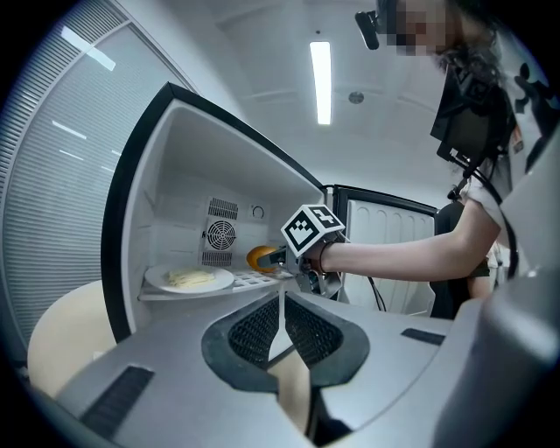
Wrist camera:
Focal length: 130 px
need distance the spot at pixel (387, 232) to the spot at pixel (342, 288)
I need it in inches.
7.8 in
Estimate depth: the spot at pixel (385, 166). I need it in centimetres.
201.7 cm
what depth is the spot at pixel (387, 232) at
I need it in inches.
12.3 in
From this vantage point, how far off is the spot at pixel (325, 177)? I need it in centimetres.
250.1 cm
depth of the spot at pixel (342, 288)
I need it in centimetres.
30.5 cm
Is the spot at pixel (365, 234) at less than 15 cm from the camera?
no
